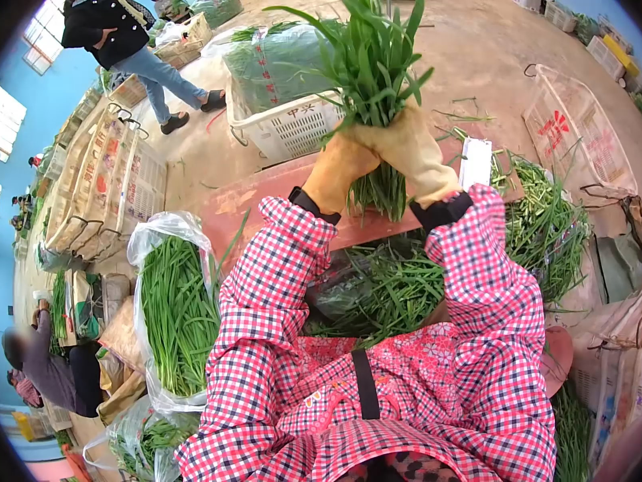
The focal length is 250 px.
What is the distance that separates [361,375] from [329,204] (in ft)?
1.083

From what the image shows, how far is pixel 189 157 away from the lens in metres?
1.245

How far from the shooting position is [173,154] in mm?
1310

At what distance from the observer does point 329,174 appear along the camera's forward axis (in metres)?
0.288

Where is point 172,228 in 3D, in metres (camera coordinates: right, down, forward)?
(-0.389, -0.035, 0.561)

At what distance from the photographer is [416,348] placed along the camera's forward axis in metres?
0.409

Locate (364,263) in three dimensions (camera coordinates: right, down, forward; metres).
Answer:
(0.117, 0.061, 0.649)

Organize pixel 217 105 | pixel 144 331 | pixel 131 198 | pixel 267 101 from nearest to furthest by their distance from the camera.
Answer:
pixel 144 331, pixel 267 101, pixel 131 198, pixel 217 105

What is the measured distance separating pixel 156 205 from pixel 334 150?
4.199ft

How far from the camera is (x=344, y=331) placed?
0.746 metres

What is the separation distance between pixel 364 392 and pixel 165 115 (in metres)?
1.793

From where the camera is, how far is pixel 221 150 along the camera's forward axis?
1.185m

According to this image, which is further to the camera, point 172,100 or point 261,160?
point 172,100

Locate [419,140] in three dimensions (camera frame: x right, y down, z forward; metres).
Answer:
(0.108, -0.112, 0.242)

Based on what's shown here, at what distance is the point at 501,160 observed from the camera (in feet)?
1.749

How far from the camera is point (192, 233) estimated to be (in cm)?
58.8

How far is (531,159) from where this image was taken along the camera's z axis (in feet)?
2.760

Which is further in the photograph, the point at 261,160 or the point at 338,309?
the point at 261,160

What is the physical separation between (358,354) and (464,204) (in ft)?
1.265

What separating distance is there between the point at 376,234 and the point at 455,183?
0.314 meters

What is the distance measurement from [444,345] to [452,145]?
0.502m

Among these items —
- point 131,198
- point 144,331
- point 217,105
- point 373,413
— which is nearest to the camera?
point 373,413
